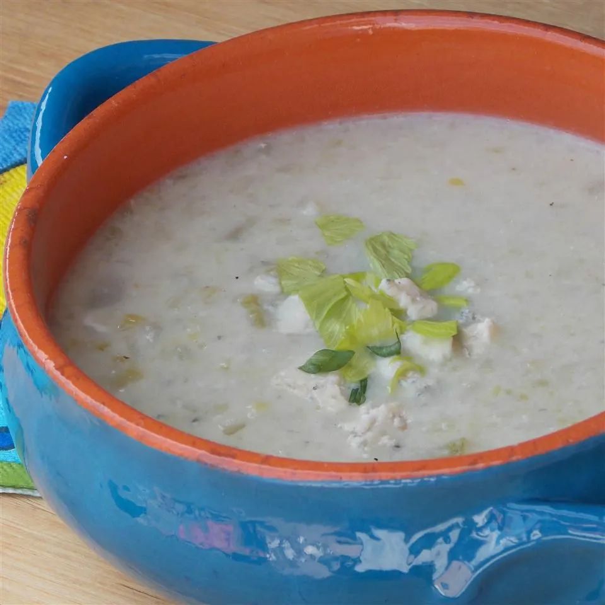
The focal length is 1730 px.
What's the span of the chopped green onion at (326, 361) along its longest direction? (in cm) 1.1 cm
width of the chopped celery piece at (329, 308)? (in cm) 1.0 cm
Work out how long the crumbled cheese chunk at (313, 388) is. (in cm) 1.5 cm
